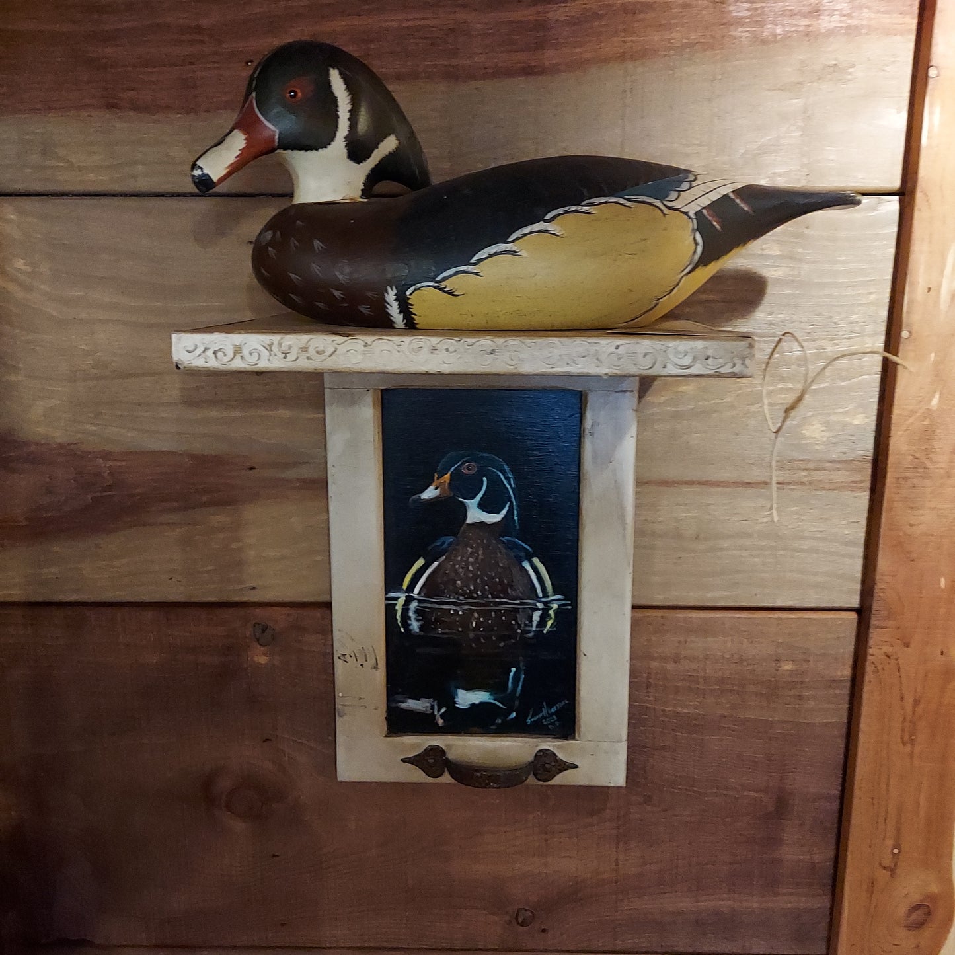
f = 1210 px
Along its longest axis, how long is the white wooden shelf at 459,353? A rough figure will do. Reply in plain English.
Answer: 30 centimetres.
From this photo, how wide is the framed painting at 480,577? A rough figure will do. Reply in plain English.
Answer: Maybe 19 centimetres.
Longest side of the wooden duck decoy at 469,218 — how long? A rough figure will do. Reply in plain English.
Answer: It measures roughly 36 centimetres.
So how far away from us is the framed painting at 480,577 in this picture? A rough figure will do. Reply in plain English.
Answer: It's roughly 79 centimetres from the lens.
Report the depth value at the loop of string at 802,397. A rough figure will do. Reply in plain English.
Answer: The camera is 72 centimetres from the loop of string at 802,397.
